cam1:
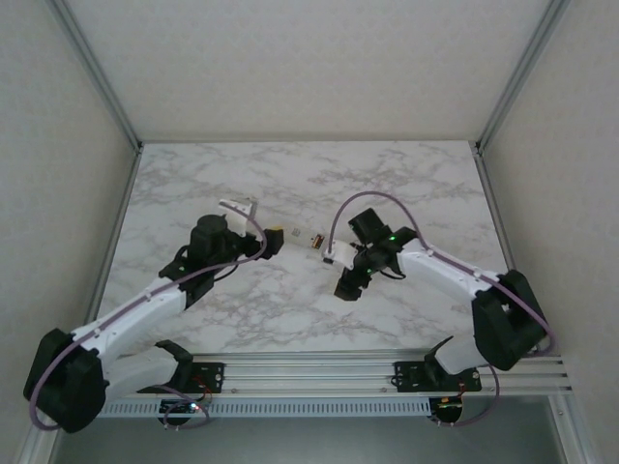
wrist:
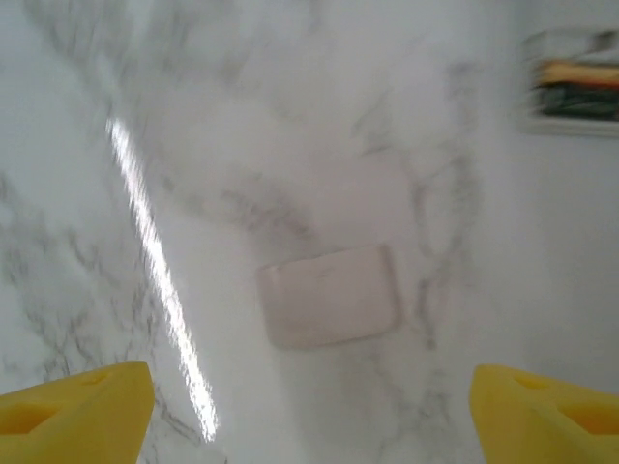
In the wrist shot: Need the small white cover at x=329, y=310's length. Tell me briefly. Somewhere around 6.0 cm.
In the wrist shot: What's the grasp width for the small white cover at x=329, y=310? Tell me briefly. My estimate is 3.8 cm.
